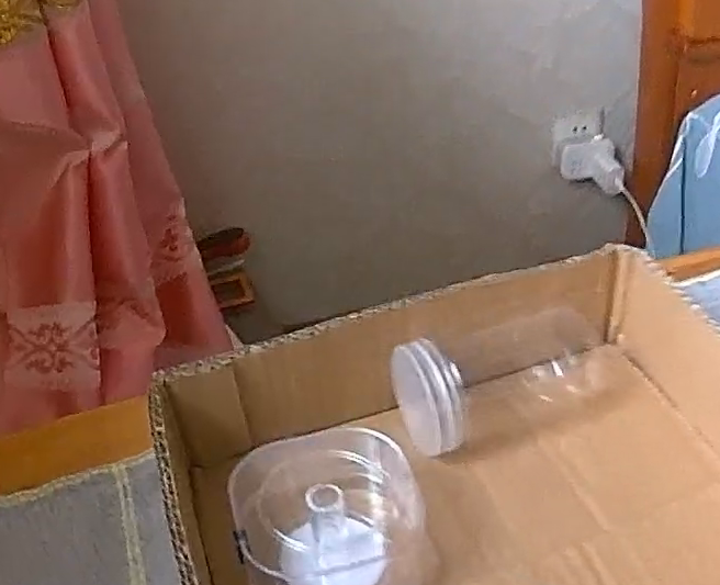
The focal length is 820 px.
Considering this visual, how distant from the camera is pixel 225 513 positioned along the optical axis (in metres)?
0.361

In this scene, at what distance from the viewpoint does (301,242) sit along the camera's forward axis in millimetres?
1182

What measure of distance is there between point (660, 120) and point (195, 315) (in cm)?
67.5

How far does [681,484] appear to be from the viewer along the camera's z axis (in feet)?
1.160

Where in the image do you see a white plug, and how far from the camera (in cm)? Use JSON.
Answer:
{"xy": [589, 159], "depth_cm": 121.0}

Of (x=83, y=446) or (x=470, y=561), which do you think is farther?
(x=83, y=446)

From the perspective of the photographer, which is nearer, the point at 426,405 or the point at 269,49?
the point at 426,405

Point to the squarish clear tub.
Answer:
(332,532)

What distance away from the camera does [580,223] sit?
131.8 centimetres

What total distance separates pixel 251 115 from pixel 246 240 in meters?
0.171

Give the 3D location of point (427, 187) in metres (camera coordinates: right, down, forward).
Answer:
(0.100, -0.156, 1.201)

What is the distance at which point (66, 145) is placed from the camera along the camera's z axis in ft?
2.253

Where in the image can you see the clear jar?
(496, 379)

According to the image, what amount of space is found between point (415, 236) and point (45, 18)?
72.4 centimetres

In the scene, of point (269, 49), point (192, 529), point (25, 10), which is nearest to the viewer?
point (192, 529)

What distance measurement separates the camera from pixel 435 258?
1.271 metres

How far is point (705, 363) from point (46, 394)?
22.27 inches

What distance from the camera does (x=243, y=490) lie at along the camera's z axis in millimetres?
316

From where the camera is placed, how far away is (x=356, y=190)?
3.823 ft

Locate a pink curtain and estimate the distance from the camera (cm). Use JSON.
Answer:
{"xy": [19, 115], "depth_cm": 64.6}

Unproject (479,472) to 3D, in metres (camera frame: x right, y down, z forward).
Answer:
(0.056, 0.082, 0.371)
